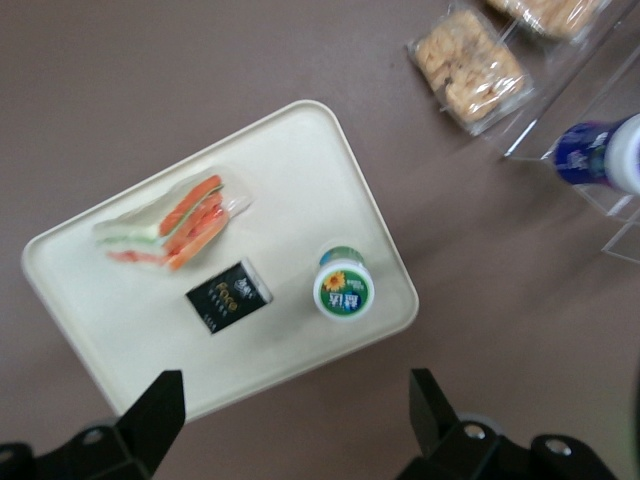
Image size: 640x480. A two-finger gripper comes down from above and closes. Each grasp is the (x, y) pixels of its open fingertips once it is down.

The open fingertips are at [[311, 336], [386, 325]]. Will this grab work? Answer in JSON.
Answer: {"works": false, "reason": "misses"}

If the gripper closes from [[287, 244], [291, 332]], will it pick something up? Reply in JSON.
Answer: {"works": false, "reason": "misses"}

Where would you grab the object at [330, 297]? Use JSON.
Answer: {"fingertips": [[305, 284], [380, 280]]}

